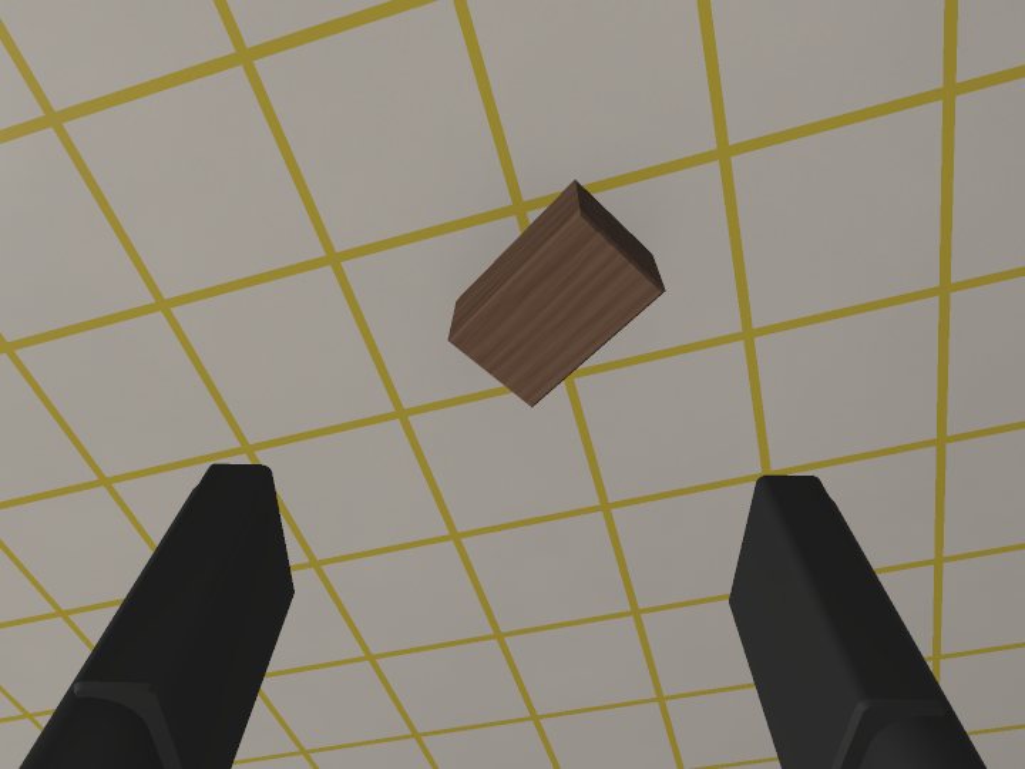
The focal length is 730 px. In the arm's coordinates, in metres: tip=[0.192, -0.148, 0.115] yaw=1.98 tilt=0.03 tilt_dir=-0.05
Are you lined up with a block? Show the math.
Block: at (555, 296)
Spot straight below the gripper: (519, 371)
Error right in the picture ≈ 0.007 m
Error up in the picture ≈ 0.016 m
Picture right, in the arm's axes = (cos(yaw), sin(yaw)) = (cos(1.98), sin(1.98)) = (-0.398, 0.917)
Picture up, in the arm's axes = (-sin(yaw), cos(yaw)) = (-0.917, -0.398)
Move = error right * picture right + error up * picture up = 0.007 * (-0.398, 0.917) + 0.016 * (-0.917, -0.398) = (-0.017, 0.000) m
Target = tip + move = (0.192, -0.148) + (-0.017, 0.000) = (0.175, -0.148) m
Distance to move = sqrt((-0.017)^2 + 0.000^2) = 0.017 m
Lined up (within 0.02 m)? 0.017 < 0.02, so yes
